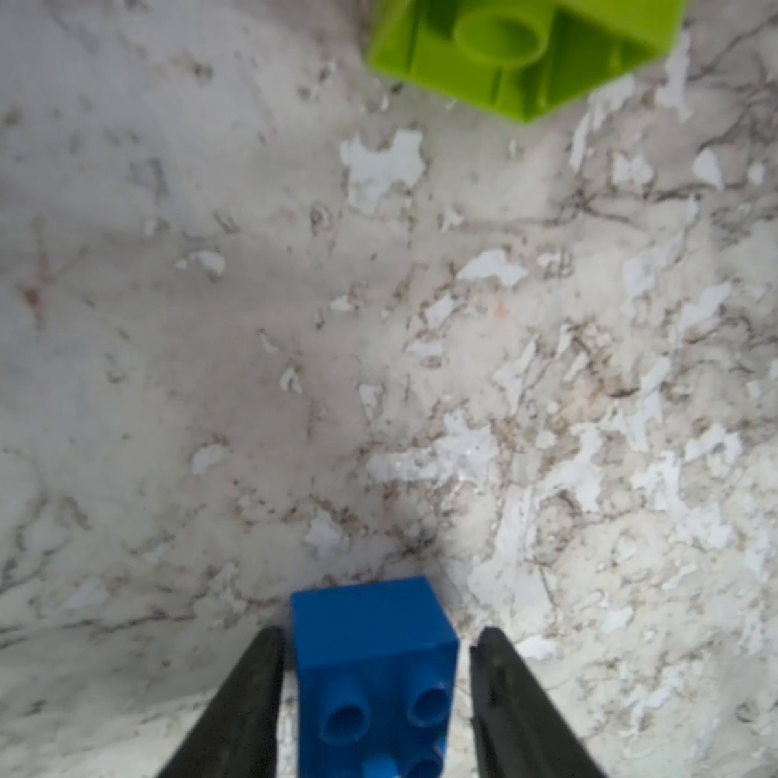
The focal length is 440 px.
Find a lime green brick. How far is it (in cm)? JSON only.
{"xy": [509, 55], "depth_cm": 6.2}
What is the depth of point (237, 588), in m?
0.091
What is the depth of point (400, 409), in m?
0.090
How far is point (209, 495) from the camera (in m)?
0.084
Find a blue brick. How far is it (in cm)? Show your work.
Pixel: (375, 636)
Edge pixels: (299, 683), (453, 676)
Span in pixels = sqrt((453 - 299)^2 + (683 - 676)^2) = 154 px
True span ≈ 3.0 cm
Depth = focal length * true span / span in pixels = 440 * 3.0 / 154 = 8.6 cm
